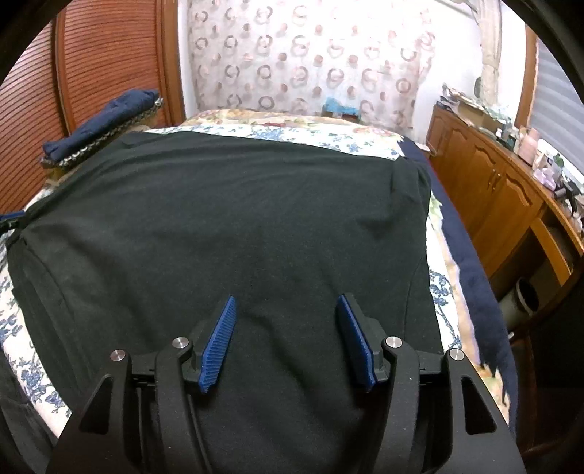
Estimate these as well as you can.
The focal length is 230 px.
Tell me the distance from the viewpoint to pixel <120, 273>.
0.116 m

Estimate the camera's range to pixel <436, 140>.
1.511 m

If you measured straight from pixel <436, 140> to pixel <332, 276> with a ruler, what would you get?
2.111 m

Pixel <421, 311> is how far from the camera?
0.103 m

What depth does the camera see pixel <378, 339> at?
0.076 m

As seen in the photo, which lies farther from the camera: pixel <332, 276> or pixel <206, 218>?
pixel <206, 218>

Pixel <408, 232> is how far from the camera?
0.144 m

